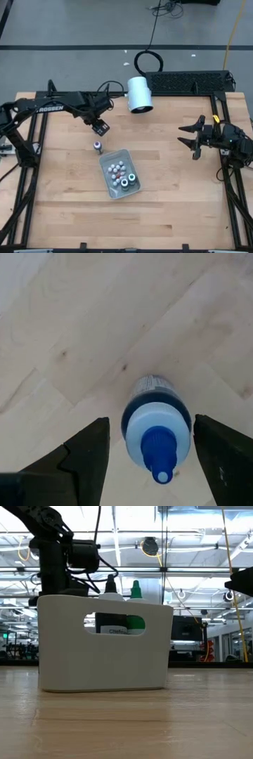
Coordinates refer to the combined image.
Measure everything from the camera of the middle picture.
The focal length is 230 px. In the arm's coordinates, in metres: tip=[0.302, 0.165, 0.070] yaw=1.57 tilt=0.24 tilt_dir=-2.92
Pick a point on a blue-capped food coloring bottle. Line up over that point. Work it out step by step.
Blue-capped food coloring bottle: pixel (156, 432)
Spot straight below the gripper: (150, 421)
Error right in the picture ≈ 0.002 m
Error up in the picture ≈ 0.002 m
Picture right, in the arm's axes = (cos(yaw), sin(yaw)) = (cos(1.57), sin(1.57)) = (0.001, 1.000)
Picture up, in the arm's axes = (-sin(yaw), cos(yaw)) = (-1.000, 0.001)
Move = error right * picture right + error up * picture up = 0.002 * (0.001, 1.000) + 0.002 * (-1.000, 0.001) = (-0.002, 0.002) m
Target = tip + move = (0.302, 0.165) + (-0.002, 0.002) = (0.300, 0.167) m
Distance to move = sqrt((-0.002)^2 + 0.002^2) = 0.003 m
Lined up before moving (within 0.02 m)? 0.003 < 0.02, so yes
